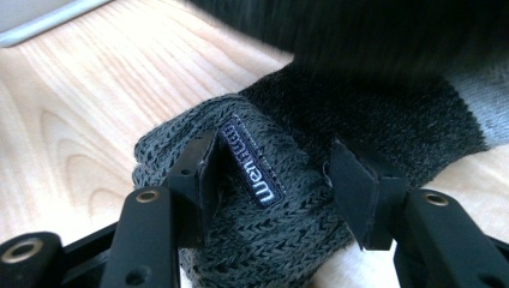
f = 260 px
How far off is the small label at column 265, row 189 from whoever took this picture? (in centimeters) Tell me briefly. The camera is separated from the small label at column 265, row 189 by 9.2 cm.
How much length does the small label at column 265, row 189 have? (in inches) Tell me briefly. Lengthwise, the small label at column 265, row 189 comes in at around 1.4 in.
